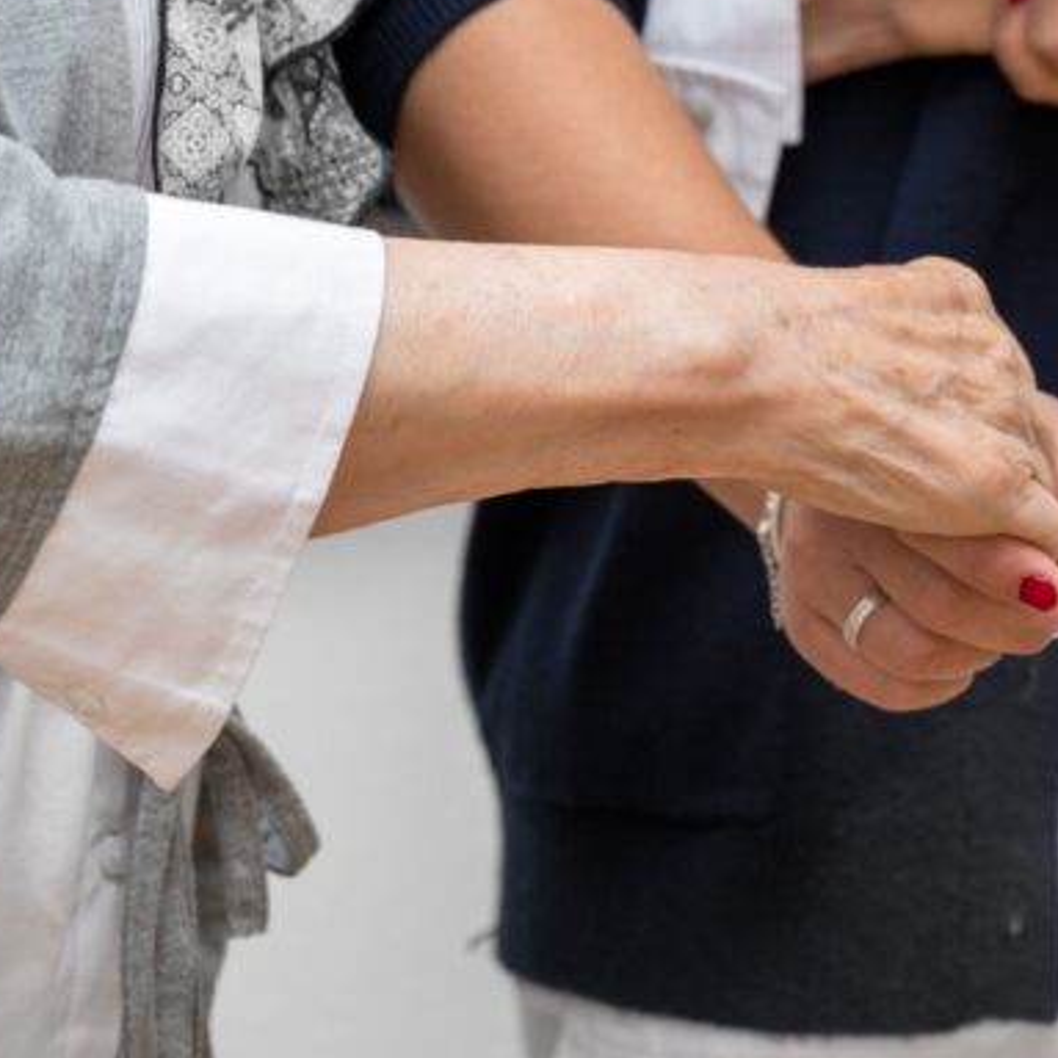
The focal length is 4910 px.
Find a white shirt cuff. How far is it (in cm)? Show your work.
Location: (197, 476)
Opposite edges: (103, 738), (294, 222)
Size in pixels = √((294 - 103)² + (738 - 222)²) = 550 px
True size ≈ 13.3 cm
Distance from the camera = focal length × true size / size in pixels = 4910 × 13.3 / 550 = 118.7 cm
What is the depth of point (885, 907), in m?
1.508
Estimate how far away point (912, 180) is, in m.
1.546
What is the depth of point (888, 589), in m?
1.355
